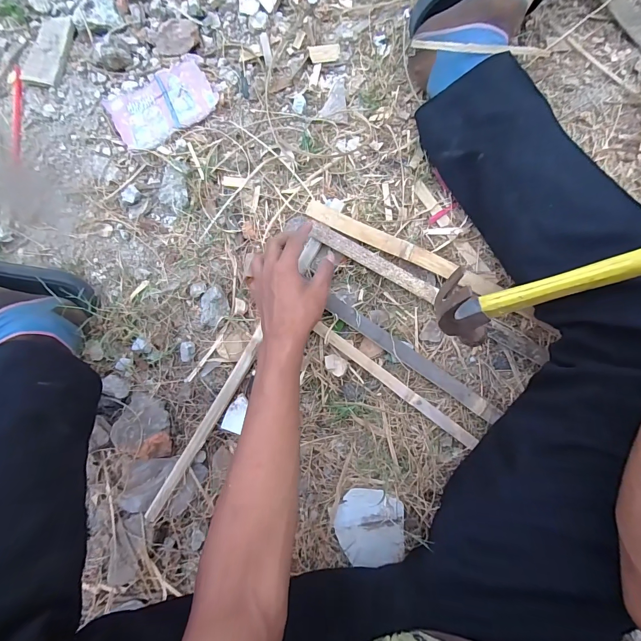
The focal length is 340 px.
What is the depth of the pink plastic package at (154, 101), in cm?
51.5
